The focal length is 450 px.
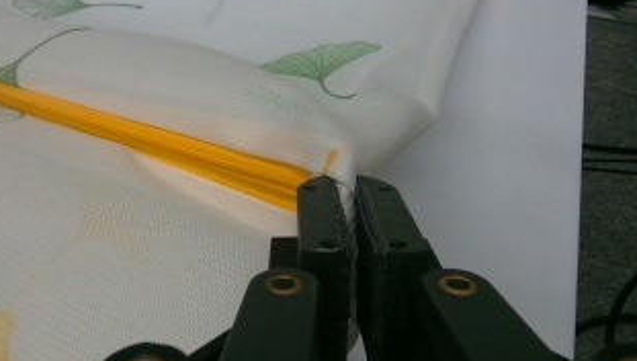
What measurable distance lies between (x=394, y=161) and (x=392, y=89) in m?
0.034

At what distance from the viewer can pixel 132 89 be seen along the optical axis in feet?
0.550

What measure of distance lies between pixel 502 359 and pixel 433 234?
9.9 cm

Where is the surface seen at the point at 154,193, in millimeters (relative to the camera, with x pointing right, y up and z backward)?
(-57, -5, -153)

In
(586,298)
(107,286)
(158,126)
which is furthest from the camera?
(586,298)

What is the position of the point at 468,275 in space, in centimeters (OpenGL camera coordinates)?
(2.4, -1.6, -7.4)

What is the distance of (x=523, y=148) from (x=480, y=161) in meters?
0.018

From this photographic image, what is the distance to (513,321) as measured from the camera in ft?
0.206

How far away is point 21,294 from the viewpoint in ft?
0.425

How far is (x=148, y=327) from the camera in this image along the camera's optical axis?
11.8 cm

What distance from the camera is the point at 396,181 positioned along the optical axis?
0.539 ft

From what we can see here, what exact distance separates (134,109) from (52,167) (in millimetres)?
38

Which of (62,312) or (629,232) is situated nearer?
(62,312)

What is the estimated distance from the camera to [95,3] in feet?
0.730

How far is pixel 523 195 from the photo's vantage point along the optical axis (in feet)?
0.526

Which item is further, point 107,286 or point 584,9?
point 584,9

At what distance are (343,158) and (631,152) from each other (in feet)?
3.246

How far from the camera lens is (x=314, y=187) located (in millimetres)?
105

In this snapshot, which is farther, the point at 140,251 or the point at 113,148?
the point at 113,148

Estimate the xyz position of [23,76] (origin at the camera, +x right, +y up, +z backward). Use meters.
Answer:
(-0.124, 0.044, -0.183)

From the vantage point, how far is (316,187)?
0.104m

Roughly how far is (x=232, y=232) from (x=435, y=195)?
73 millimetres

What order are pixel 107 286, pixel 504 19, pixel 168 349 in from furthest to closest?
pixel 504 19 > pixel 107 286 > pixel 168 349
